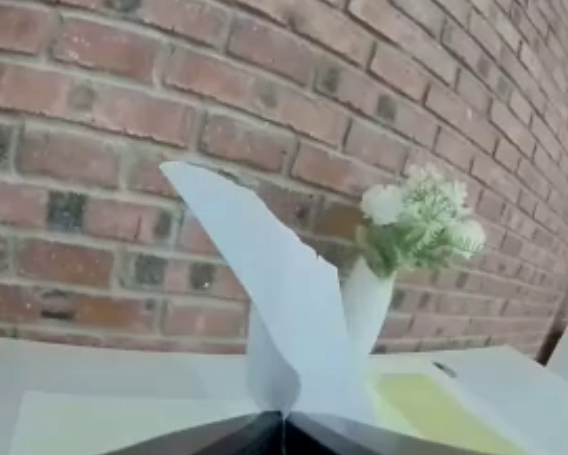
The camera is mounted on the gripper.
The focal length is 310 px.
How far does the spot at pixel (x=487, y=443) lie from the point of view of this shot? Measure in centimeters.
28.6

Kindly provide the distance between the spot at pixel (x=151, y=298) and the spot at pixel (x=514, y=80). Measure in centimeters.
79.2

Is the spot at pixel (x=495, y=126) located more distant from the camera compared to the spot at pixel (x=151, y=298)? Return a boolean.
true

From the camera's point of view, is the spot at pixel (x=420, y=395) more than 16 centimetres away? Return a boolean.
true

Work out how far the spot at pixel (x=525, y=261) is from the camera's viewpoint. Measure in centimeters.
77.7

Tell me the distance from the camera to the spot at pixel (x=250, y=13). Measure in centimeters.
33.3

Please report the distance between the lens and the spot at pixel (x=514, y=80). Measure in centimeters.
56.3

